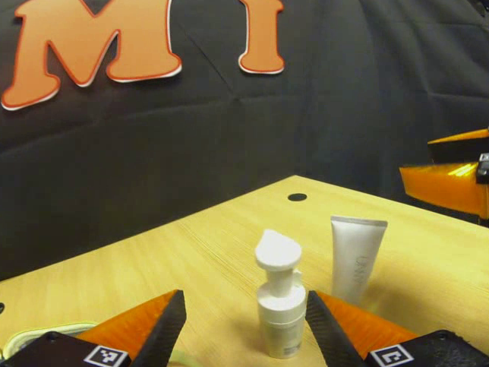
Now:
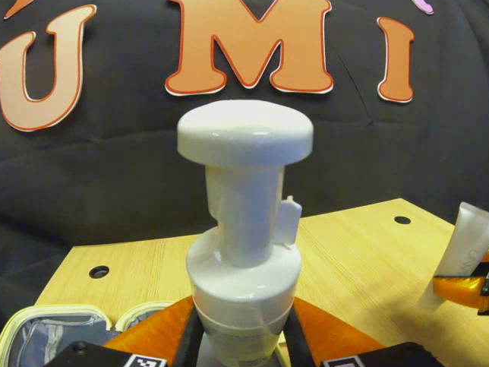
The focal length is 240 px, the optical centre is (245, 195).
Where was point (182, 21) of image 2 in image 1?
[21, 33]
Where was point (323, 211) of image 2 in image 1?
[207, 206]
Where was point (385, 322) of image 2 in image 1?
hidden
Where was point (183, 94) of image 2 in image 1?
[18, 107]
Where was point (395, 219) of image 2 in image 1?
[289, 197]
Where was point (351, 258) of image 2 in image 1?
[238, 252]
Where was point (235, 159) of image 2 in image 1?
moved
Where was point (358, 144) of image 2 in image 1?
[224, 125]
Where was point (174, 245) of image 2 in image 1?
[55, 271]
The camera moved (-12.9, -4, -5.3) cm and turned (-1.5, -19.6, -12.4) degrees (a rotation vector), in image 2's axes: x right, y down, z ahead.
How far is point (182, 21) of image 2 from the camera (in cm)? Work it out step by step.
Match in image 1: (21, 33)
Lens distortion: too large to triangulate
Depth: about 34.3 cm
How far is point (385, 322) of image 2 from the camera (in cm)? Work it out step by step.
Match in image 1: hidden, so can't triangulate
Depth: about 31.1 cm
